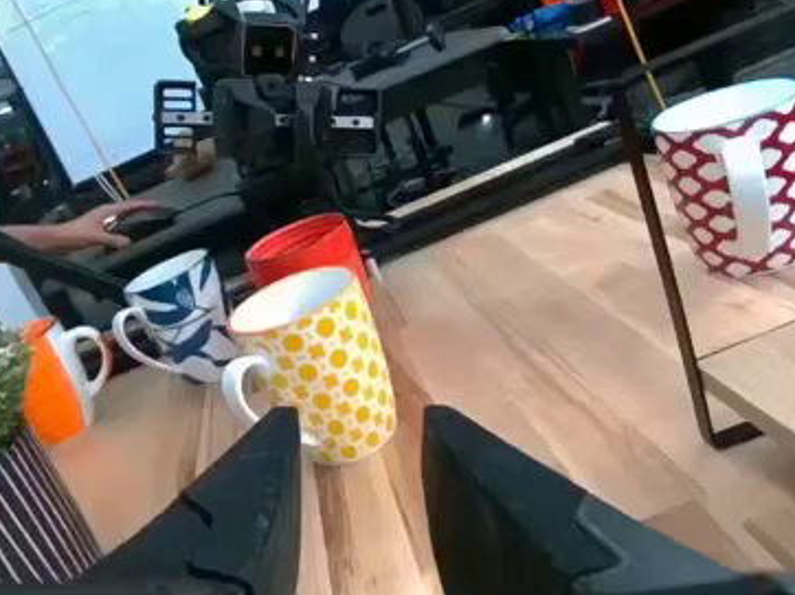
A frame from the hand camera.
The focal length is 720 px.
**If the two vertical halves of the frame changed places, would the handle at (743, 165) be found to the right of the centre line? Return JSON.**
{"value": "no"}

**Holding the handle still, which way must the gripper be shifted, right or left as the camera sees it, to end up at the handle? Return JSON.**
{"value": "right"}

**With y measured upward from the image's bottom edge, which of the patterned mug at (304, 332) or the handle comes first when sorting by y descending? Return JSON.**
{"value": "the handle"}

